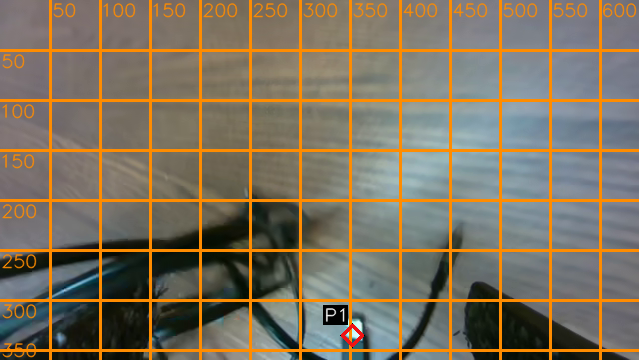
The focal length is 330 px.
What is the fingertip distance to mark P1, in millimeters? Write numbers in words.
one hundred fifty millimetres

